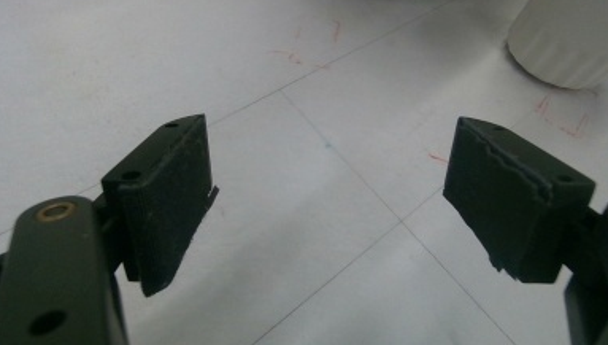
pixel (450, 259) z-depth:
14.7 cm
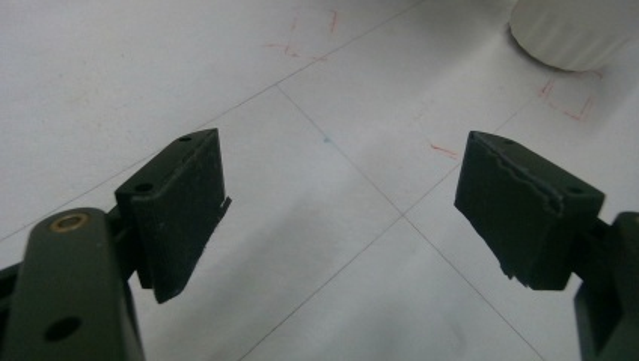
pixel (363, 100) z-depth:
17.1 cm
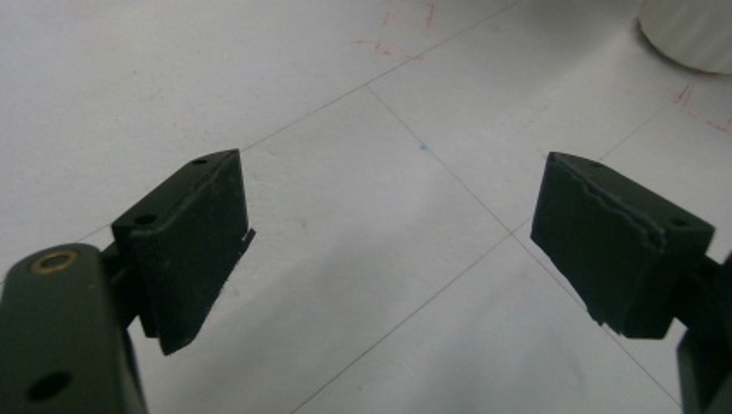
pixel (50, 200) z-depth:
14.0 cm
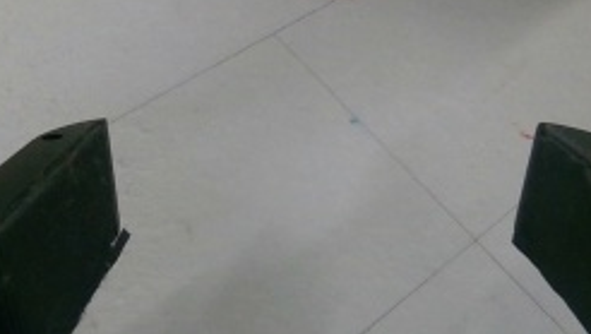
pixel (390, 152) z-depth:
15.7 cm
